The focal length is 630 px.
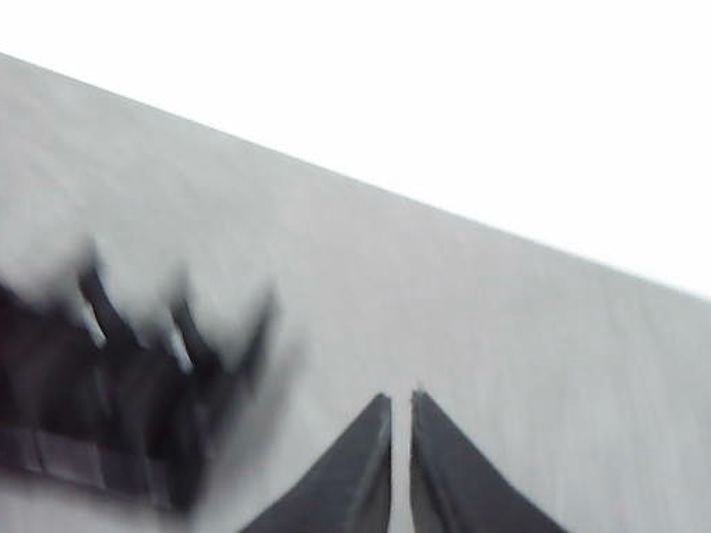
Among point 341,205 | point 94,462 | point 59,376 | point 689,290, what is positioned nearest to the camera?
point 94,462

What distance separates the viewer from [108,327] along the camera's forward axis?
15.39 inches

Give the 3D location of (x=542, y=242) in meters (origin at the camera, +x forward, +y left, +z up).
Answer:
(0.703, -0.213, 0.028)

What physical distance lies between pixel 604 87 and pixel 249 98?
0.364 m

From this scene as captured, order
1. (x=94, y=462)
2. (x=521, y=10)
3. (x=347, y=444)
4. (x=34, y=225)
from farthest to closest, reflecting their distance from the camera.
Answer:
(x=521, y=10) → (x=34, y=225) → (x=94, y=462) → (x=347, y=444)

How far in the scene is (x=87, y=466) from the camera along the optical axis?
0.329 m

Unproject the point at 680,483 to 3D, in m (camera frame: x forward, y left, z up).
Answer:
(0.455, -0.241, -0.161)

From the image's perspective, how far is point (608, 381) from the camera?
0.529 meters

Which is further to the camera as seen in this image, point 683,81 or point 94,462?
point 683,81

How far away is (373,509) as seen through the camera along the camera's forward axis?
0.095 metres

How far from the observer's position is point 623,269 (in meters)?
0.702

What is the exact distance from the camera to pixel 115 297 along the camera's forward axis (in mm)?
457

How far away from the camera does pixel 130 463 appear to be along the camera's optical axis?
32.1cm

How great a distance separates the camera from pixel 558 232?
0.694 metres

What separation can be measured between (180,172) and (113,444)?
351mm

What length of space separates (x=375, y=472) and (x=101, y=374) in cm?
32.3

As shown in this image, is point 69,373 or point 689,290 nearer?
point 69,373

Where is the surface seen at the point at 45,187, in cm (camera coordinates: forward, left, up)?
(53.8, 25.3, 6.5)

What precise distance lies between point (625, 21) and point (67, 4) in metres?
0.550

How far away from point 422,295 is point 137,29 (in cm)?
40.3

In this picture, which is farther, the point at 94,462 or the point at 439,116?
the point at 439,116

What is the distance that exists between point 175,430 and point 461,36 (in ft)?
1.461

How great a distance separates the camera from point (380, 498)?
0.101 metres
